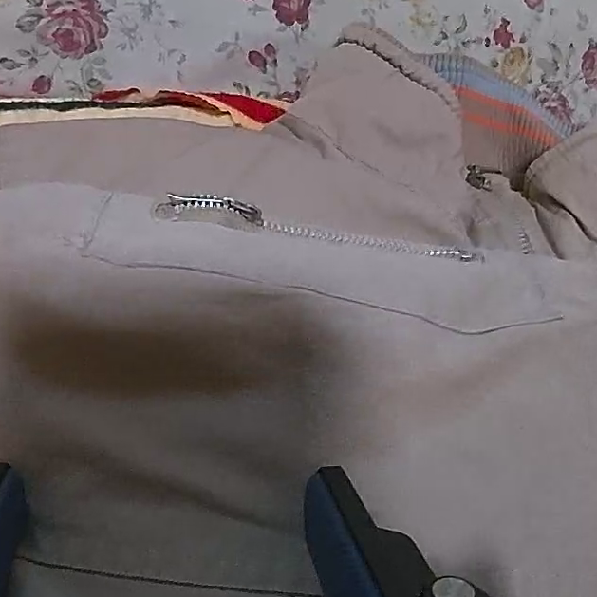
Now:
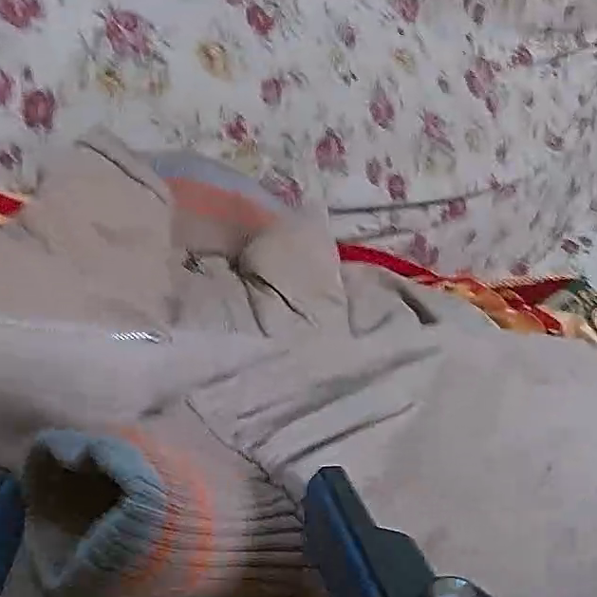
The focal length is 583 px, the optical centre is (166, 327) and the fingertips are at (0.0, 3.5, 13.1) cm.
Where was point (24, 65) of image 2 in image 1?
out of view
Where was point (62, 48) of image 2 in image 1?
out of view
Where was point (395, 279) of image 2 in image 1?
out of view
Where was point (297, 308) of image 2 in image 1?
[593, 235]
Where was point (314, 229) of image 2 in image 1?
out of view
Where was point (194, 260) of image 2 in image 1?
[478, 177]
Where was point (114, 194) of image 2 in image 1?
[395, 92]
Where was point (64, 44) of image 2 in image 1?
out of view
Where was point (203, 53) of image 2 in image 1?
out of view
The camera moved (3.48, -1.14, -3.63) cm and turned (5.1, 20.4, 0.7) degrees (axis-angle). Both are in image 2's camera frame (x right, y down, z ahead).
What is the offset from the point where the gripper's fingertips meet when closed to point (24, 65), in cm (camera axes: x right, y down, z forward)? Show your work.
Same point in image 1: out of view, so can't triangulate
Estimated depth ≈ 27.3 cm
Right of the camera ≈ -7.3 cm
Down from the camera ≈ -13.5 cm
From the fingertips = (right, down, depth) - fingertips = (-7.3, -13.5, 27.3) - (0.0, 3.5, 13.1) = (-7.3, -17.0, 14.2) cm
Between the fingers? no
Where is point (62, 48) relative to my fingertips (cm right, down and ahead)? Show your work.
Same point in image 1: out of view, so can't triangulate
Estimated depth ≈ 27.8 cm
Right of the camera ≈ -5.5 cm
Down from the camera ≈ -14.6 cm
From the fingertips = (right, down, depth) - fingertips = (-5.5, -14.6, 27.8) - (0.0, 3.5, 13.1) = (-5.5, -18.1, 14.7) cm
Between the fingers? no
